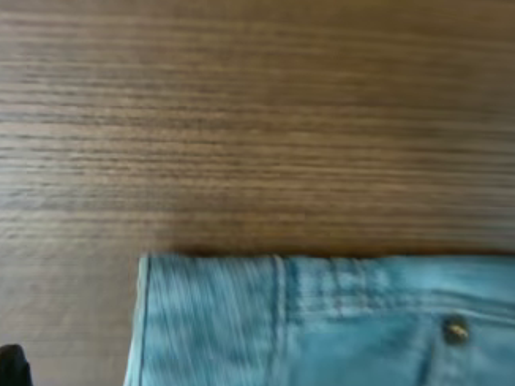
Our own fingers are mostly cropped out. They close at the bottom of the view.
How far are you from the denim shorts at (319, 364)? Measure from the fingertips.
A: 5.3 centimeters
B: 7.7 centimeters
B
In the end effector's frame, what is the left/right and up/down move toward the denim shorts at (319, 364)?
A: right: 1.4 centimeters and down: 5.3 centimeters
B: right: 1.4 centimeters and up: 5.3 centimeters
A
